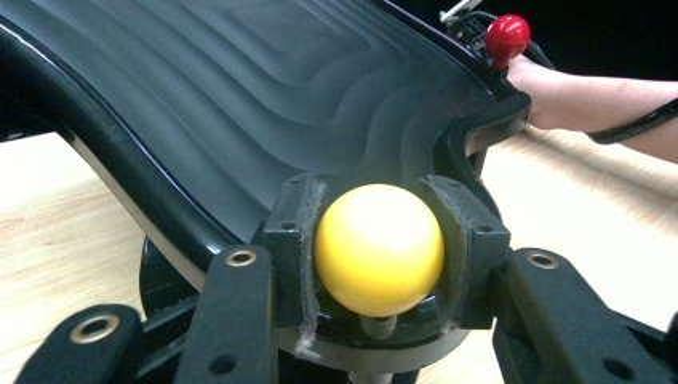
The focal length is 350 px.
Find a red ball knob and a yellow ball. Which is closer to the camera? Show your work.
Red ball knob: at (507, 36), depth ~ 28.5 cm
Yellow ball: at (379, 244), depth ~ 8.0 cm
Compare the depths: 8.0 < 28.5
Answer: yellow ball
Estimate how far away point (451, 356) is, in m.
0.202
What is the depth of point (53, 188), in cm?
34.5
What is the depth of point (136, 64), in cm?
15.6
